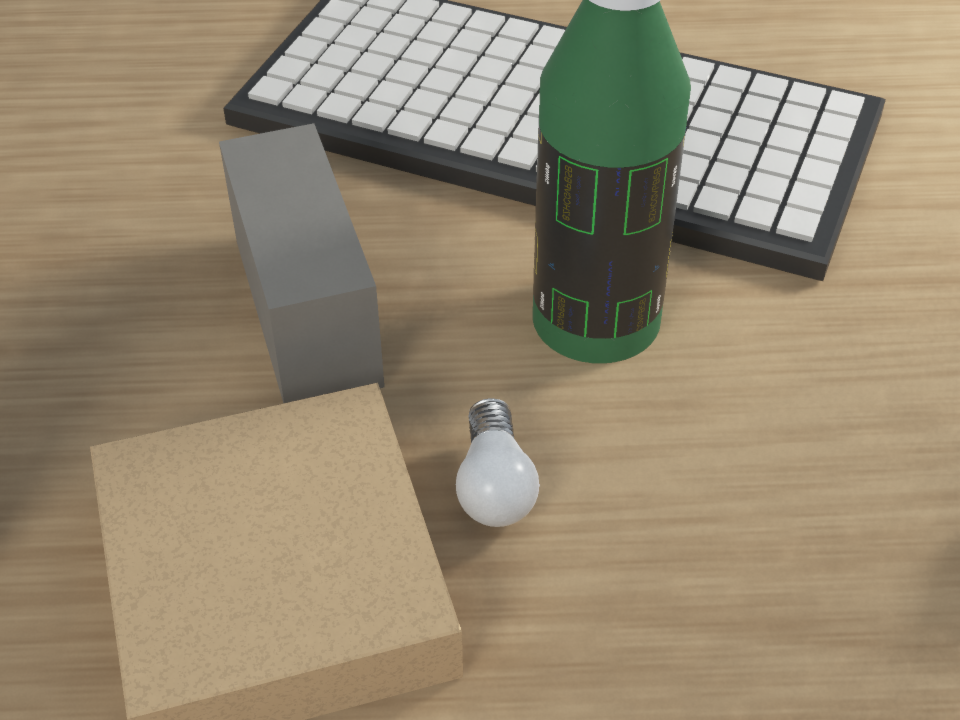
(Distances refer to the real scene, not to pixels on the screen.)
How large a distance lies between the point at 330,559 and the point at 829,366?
23.1 centimetres

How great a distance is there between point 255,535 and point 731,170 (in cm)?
29.1

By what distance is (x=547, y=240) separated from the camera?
1.772ft

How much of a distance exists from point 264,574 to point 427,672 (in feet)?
0.211

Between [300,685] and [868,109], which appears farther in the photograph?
[868,109]

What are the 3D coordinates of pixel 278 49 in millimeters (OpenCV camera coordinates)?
(-104, -160, 708)

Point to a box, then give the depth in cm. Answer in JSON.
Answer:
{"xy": [272, 565], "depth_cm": 46.7}

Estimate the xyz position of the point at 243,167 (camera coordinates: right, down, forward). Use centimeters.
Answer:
(-9.9, -8.0, 57.2)

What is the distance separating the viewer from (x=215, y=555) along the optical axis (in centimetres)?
47.0

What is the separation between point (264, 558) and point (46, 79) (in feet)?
1.179

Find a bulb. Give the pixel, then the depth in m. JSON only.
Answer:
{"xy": [495, 469], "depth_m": 0.496}

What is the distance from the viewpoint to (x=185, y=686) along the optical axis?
0.436 m

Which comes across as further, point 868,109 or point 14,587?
point 868,109

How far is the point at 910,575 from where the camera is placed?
50.0cm

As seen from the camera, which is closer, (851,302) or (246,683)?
(246,683)

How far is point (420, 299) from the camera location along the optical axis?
0.600 metres

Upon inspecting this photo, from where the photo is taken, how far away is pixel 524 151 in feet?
2.112

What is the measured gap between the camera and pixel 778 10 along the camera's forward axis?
0.755 meters

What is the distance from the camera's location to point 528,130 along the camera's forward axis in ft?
2.148
